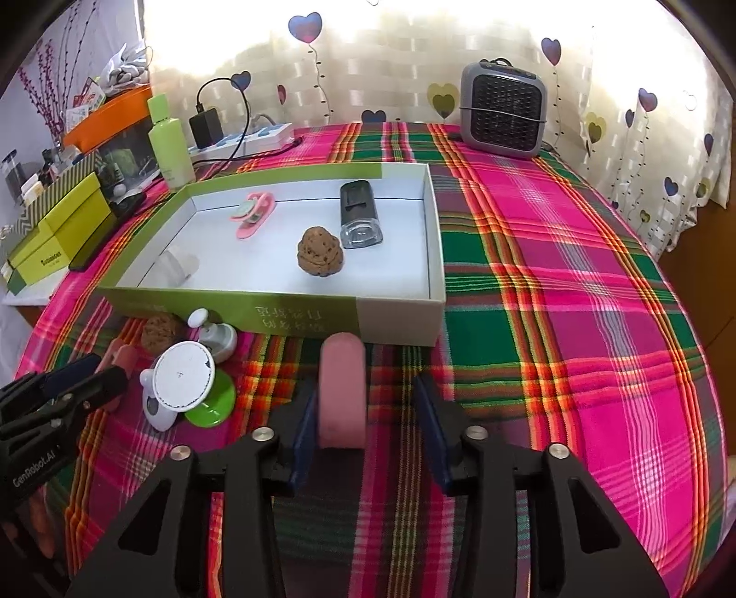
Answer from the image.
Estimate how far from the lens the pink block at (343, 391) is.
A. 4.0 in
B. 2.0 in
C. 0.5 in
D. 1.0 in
A.

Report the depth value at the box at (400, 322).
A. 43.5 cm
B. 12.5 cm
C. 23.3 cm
B.

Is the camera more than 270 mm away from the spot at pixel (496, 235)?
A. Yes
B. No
B.

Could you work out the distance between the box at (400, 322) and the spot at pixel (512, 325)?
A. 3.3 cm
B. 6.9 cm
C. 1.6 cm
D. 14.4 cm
B.

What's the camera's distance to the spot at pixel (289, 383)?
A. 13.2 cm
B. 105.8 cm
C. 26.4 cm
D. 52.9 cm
A.

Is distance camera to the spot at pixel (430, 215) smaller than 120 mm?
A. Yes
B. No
B.

